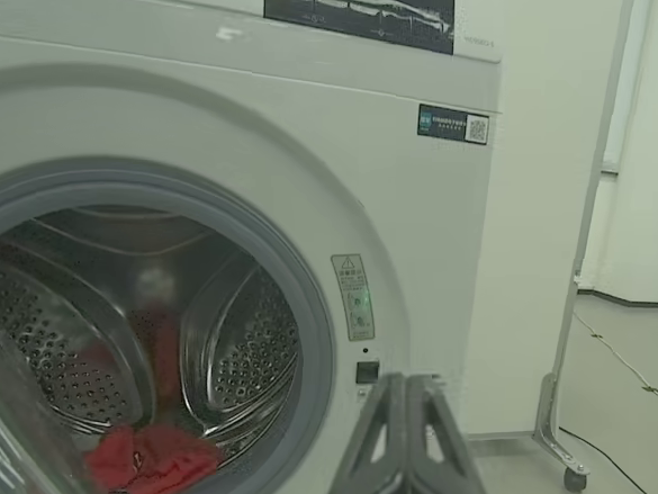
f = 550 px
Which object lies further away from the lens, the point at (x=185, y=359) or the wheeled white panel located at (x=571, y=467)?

the wheeled white panel located at (x=571, y=467)

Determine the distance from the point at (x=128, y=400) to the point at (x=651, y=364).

approx. 200.5 cm

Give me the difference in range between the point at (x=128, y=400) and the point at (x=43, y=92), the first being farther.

approx. 41.2 cm

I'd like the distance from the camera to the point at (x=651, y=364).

approx. 200.0 cm

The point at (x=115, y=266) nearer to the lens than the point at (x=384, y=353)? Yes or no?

no

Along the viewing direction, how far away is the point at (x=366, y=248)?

approx. 44.1 cm

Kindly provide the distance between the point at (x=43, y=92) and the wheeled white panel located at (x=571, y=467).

approx. 118.1 cm

